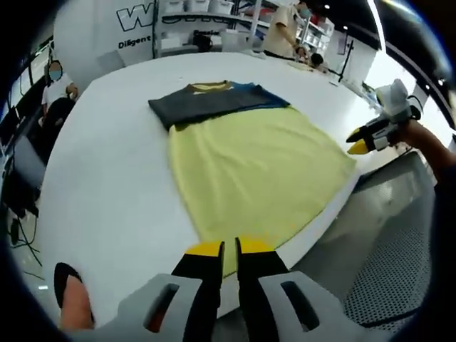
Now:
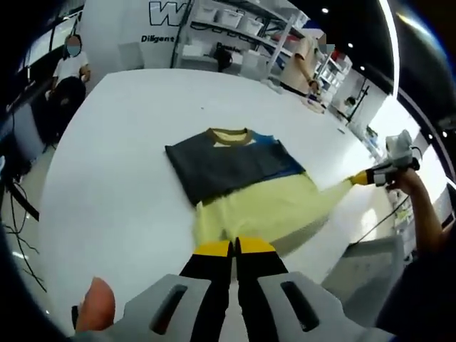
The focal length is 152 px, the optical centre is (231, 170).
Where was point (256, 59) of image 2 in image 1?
[235, 37]
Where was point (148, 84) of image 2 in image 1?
[132, 74]
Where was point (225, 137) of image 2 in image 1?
[204, 88]
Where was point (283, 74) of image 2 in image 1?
[264, 43]
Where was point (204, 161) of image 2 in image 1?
[182, 104]
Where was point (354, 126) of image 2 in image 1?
[349, 83]
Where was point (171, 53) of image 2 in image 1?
[150, 51]
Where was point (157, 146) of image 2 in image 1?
[141, 105]
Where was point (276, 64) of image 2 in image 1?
[257, 37]
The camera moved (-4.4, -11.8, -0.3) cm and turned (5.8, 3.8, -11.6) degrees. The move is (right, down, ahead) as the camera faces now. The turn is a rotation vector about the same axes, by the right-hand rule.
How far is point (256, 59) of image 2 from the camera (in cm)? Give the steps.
Match in image 1: (235, 37)
Lens distortion: too large to triangulate
Estimated depth ≈ 191.4 cm
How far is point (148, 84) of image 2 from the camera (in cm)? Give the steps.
Match in image 1: (132, 74)
Lens distortion: too large to triangulate
Estimated depth ≈ 51.6 cm
